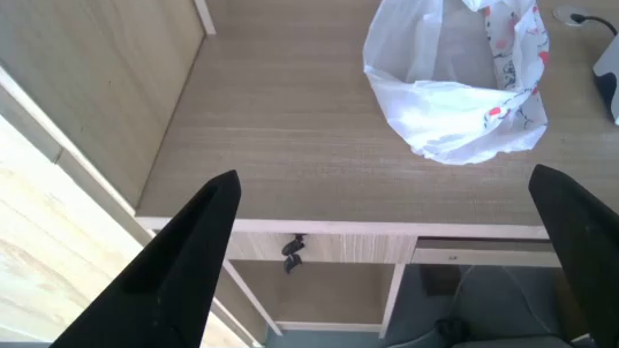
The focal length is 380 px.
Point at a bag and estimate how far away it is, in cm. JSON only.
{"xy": [457, 45], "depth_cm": 56.8}
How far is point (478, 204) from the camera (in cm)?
42.8
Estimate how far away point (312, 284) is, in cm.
101.7
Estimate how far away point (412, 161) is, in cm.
46.1
